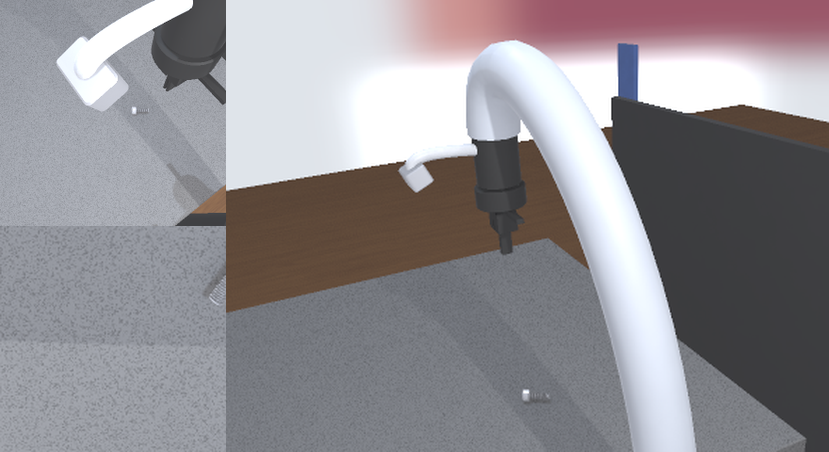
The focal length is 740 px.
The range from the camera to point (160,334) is 0.469m.
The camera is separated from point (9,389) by 0.483m.
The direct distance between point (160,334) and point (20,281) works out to 0.095m.
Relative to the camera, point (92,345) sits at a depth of 0.471m.
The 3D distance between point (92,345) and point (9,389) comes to 0.064m.
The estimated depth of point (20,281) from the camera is 0.450m.
